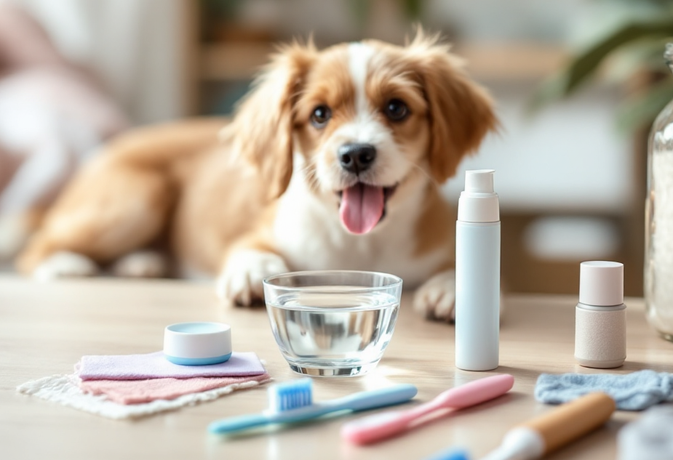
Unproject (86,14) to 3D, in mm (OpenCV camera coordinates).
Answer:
(-926, -802, 3368)

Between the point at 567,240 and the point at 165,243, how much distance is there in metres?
1.74

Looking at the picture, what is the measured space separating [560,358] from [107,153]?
1357 mm

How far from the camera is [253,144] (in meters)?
1.34

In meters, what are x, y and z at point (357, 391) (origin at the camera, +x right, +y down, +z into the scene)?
(0.02, 0.14, 0.79)

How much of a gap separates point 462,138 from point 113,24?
2342 mm

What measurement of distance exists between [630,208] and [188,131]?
175 centimetres

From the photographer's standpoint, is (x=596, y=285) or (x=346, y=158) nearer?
(x=596, y=285)

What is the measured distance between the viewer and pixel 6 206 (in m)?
2.16

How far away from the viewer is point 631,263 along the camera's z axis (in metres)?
3.10

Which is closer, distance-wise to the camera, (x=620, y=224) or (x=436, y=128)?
(x=436, y=128)

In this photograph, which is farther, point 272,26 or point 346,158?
point 272,26

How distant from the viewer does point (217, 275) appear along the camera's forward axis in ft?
5.83

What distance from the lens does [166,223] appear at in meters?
1.93

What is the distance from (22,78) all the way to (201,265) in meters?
1.24

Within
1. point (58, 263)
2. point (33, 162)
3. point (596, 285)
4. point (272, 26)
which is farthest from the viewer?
point (272, 26)

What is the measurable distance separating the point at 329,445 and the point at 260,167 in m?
0.73

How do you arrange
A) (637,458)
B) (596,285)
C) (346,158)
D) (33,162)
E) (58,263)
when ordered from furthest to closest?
1. (33,162)
2. (58,263)
3. (346,158)
4. (596,285)
5. (637,458)

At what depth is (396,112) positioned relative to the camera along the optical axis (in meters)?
1.27

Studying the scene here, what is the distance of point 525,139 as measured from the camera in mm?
3468

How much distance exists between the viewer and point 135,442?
2.16ft

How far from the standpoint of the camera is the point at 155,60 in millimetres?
3339

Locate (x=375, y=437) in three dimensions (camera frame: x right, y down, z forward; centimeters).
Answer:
(3, 15, 66)
